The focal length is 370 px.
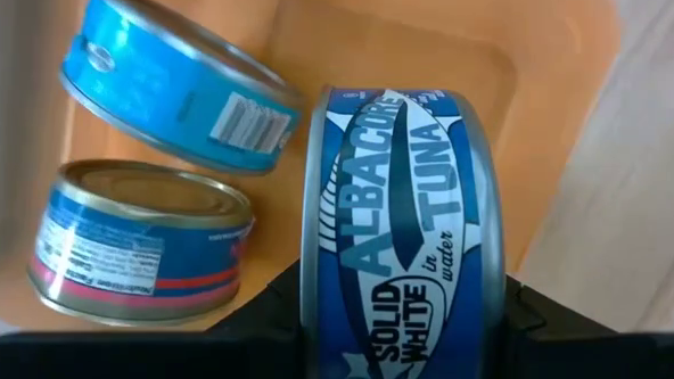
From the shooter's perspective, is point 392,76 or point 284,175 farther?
point 284,175

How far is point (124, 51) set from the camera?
0.111m

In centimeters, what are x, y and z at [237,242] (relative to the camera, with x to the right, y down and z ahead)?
(-4.3, 2.3, 16.0)

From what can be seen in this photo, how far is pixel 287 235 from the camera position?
201mm

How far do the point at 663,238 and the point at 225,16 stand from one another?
0.754 feet

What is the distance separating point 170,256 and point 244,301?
0.087 meters

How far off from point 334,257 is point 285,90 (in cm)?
9.6

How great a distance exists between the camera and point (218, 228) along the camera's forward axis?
0.147 m

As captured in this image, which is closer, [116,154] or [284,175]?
[284,175]

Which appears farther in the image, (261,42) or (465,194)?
(261,42)

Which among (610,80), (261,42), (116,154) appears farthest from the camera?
(116,154)

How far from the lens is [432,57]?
0.551 ft

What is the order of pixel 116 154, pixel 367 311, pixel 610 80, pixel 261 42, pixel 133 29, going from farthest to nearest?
pixel 116 154, pixel 261 42, pixel 610 80, pixel 133 29, pixel 367 311

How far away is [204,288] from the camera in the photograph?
151 mm

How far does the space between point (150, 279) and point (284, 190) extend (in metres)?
0.079

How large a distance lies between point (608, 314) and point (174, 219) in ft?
0.636

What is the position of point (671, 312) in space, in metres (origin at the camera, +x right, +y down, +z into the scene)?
(0.151, 0.055, 0.159)

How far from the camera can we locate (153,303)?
140 mm

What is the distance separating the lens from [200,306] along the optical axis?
15.3 cm

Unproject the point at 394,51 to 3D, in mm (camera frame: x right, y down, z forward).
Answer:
(27, -65, 171)

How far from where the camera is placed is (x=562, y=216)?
164 millimetres

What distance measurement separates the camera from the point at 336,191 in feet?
0.220

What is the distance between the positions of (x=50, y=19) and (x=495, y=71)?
240 mm
